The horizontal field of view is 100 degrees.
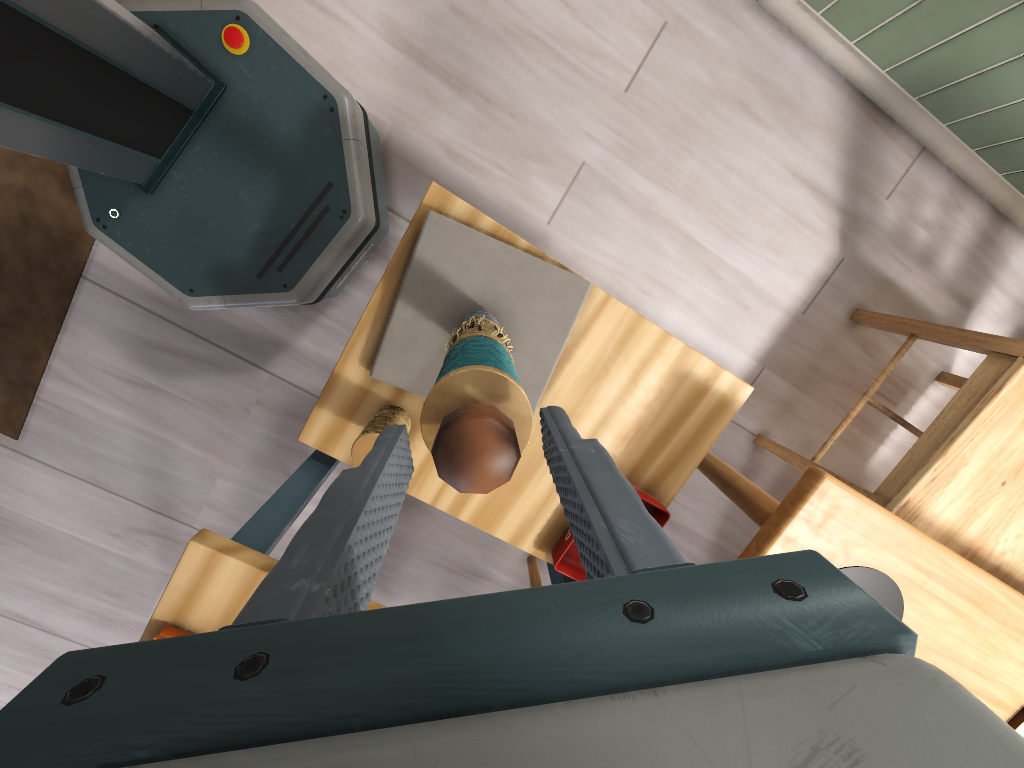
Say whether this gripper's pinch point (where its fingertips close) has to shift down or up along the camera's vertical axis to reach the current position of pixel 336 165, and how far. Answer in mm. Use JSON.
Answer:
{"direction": "up", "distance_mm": 453}

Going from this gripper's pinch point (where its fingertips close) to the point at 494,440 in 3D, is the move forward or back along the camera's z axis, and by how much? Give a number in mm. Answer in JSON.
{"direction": "back", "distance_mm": 23}

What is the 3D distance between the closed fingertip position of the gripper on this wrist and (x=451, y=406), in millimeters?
29

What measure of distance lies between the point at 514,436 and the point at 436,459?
3.5cm

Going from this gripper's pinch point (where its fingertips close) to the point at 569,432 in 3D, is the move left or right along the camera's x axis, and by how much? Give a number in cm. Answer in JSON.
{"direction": "right", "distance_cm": 3.9}

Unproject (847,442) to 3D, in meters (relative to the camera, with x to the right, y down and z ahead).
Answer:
(1.061, 0.185, 1.365)

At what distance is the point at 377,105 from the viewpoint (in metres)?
1.05

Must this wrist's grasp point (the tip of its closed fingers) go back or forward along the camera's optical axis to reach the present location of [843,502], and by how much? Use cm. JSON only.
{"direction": "forward", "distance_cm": 34.0}

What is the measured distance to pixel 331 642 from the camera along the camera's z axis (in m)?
0.07

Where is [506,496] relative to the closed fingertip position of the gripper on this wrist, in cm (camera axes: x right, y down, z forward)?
(0.8, 16.2, 51.5)

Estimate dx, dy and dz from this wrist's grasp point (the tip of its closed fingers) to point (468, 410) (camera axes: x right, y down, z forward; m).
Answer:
(-0.002, -0.015, -0.018)

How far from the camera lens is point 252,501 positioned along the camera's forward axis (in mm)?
1276

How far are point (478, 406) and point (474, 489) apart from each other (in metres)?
0.04

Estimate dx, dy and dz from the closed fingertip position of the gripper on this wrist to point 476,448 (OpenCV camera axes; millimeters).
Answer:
(2, 1, -25)

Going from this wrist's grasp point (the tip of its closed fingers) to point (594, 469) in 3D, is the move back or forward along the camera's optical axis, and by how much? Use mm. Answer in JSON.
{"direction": "back", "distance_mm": 70}

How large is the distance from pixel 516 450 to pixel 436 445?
3.5 centimetres

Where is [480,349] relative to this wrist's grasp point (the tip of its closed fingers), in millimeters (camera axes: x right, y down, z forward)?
(-4, -50, 86)

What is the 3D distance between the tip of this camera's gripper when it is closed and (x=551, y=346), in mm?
442

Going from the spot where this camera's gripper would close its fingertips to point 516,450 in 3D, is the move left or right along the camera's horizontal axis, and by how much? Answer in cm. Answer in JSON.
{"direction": "right", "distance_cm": 1.9}

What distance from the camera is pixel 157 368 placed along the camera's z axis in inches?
45.85
